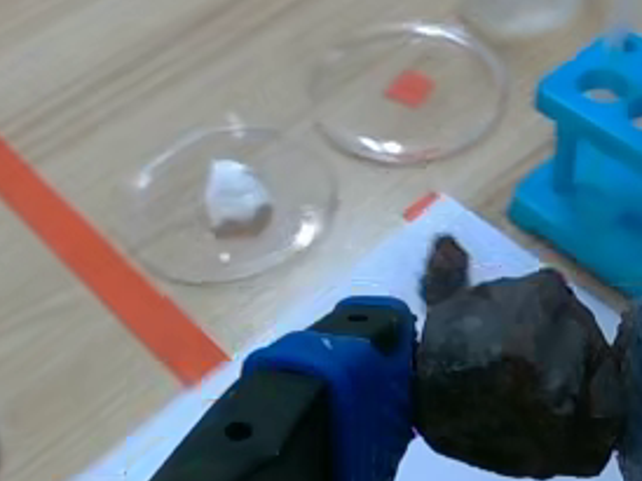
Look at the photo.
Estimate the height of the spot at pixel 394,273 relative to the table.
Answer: ~0.0 in
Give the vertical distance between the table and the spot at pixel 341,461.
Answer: ~7.5 in
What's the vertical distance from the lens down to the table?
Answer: ~11.5 in
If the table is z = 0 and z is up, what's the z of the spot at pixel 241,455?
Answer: ~8.1 in
